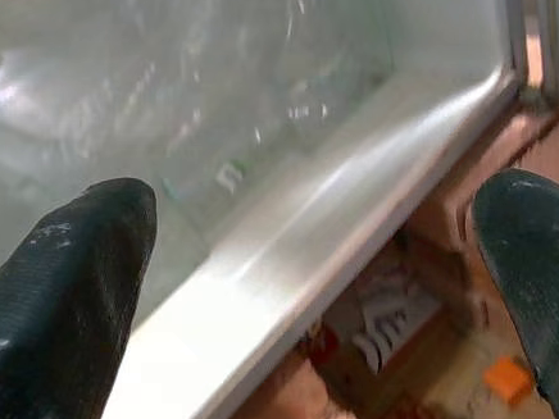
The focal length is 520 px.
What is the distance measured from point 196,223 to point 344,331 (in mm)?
267

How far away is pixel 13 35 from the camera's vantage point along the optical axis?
0.259 m

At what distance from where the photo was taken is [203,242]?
380 mm

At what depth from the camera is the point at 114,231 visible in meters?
0.081

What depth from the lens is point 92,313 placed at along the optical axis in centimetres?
7.3

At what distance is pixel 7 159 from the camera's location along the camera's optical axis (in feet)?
0.925

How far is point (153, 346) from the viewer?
34.7 cm

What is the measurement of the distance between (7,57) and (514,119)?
1.218ft

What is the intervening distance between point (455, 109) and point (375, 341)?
27.3cm

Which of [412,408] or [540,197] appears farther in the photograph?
[412,408]

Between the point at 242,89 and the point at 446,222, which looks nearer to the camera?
the point at 242,89

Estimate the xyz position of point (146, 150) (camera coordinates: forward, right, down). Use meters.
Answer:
(0.335, -0.086, -0.039)

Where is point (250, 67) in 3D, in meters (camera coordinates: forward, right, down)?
(0.362, -0.020, -0.101)

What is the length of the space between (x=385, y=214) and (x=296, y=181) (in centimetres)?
8.0

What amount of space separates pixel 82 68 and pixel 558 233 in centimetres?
27.7

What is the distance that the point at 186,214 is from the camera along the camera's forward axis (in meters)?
0.371

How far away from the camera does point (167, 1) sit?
0.998ft

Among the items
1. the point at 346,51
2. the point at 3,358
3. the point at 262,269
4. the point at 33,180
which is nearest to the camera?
the point at 3,358

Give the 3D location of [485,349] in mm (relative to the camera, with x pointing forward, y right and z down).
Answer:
(508, 201, 136)

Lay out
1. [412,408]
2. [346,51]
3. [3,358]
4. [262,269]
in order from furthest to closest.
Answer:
[412,408] > [346,51] > [262,269] > [3,358]

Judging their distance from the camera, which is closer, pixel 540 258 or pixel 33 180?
pixel 540 258

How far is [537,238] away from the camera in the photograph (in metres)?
0.078

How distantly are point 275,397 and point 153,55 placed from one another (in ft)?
0.779
